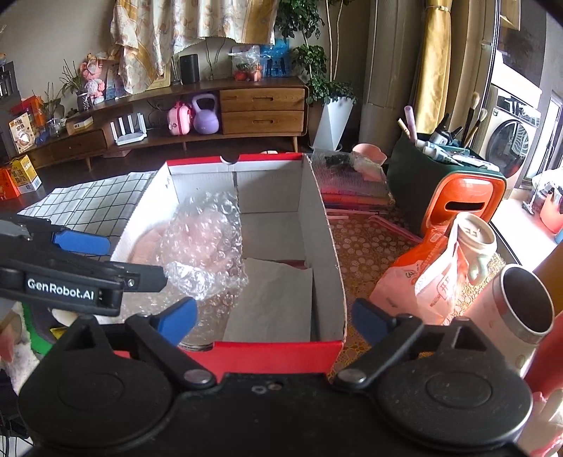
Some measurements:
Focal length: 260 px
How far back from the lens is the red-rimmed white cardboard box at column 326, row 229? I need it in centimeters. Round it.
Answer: 25 cm
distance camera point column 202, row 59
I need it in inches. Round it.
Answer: 55 in
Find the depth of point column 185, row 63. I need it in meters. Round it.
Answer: 1.33 m
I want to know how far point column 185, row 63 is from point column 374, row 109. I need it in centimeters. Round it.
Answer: 123 cm
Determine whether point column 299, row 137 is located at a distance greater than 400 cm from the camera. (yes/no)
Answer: no
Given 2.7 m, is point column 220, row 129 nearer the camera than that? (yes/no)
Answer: yes
